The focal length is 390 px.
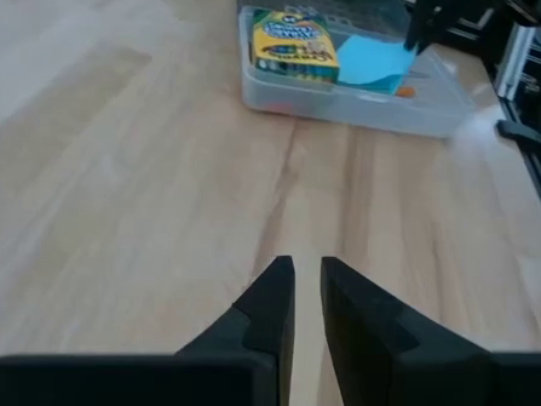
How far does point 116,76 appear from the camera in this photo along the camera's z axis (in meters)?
0.320

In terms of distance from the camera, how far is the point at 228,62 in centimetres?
37.7

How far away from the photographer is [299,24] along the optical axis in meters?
0.367

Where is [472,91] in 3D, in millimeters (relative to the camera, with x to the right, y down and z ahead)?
(246, -135, 473)

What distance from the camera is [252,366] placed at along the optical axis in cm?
3.7

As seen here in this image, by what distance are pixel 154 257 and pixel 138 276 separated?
0.014 metres

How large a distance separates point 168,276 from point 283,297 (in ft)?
0.476

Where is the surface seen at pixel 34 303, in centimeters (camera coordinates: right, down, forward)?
(-11.2, 4.8, 18.5)

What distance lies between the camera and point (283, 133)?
321 millimetres

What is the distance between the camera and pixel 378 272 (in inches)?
9.70

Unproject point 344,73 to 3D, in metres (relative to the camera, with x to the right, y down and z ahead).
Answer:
(0.065, -0.113, 0.344)

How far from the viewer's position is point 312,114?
337 mm

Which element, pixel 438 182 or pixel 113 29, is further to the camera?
pixel 113 29

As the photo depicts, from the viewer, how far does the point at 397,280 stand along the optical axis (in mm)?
246

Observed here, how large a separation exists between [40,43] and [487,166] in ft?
1.339

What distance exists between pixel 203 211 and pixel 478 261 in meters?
0.195

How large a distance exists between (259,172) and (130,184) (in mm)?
89

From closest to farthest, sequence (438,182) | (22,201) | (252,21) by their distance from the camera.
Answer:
(22,201), (438,182), (252,21)

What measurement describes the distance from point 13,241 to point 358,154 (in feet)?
0.818

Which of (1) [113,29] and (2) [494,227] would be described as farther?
(1) [113,29]

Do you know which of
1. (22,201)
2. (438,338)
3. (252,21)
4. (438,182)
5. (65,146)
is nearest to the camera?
(438,338)

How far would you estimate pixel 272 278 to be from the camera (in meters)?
0.090

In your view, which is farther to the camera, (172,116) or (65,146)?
(172,116)
